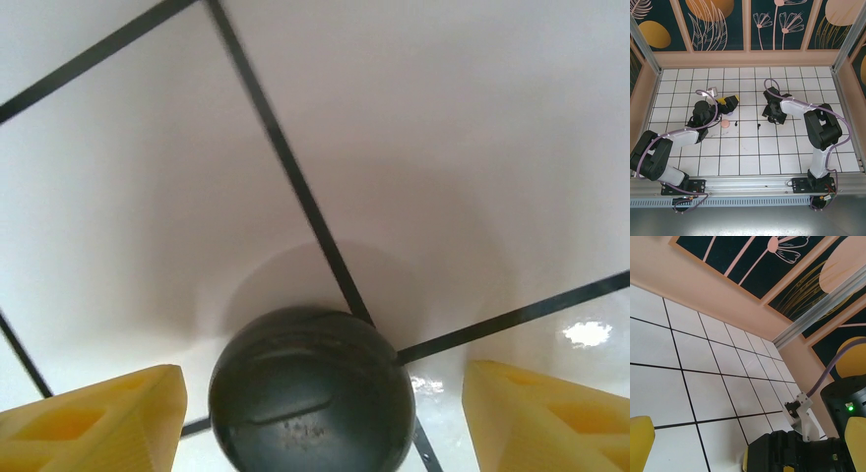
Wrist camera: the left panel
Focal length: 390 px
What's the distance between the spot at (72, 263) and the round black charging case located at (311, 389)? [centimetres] roughly 7.5 centimetres
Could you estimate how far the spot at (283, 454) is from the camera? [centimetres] roughly 8.7 centimetres
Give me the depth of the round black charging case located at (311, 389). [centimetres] roughly 8.4 centimetres
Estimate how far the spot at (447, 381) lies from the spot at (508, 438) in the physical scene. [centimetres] roughly 2.7 centimetres
